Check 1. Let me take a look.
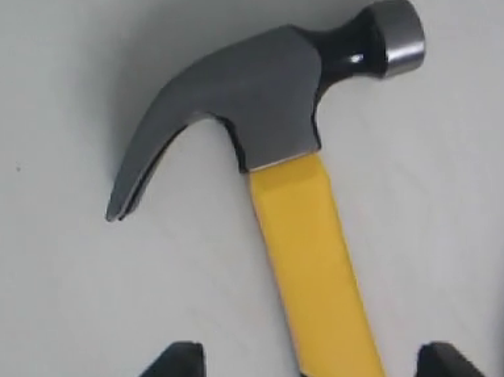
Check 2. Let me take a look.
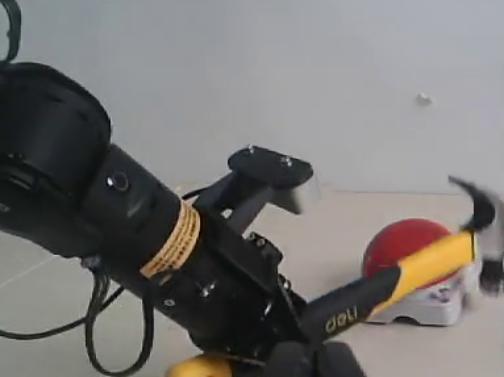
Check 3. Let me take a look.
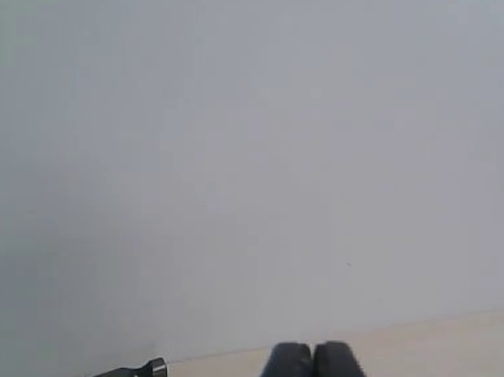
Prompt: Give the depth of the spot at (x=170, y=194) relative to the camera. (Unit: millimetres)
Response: About 633 mm

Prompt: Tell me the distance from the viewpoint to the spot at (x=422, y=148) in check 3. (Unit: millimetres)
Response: About 629 mm

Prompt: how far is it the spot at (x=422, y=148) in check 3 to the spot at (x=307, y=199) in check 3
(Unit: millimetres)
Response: About 126 mm

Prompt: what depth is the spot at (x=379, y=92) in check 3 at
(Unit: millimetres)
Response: About 610 mm

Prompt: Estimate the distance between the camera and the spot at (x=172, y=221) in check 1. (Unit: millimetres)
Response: About 217 mm

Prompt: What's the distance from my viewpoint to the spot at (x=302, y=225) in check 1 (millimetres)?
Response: About 196 mm

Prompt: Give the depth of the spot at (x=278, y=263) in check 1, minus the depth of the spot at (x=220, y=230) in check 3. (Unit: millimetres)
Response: -450 mm

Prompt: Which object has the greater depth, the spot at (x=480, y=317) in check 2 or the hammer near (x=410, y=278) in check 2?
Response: The spot at (x=480, y=317) in check 2

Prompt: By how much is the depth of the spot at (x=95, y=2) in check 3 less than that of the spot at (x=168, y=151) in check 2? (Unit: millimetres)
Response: 455 mm

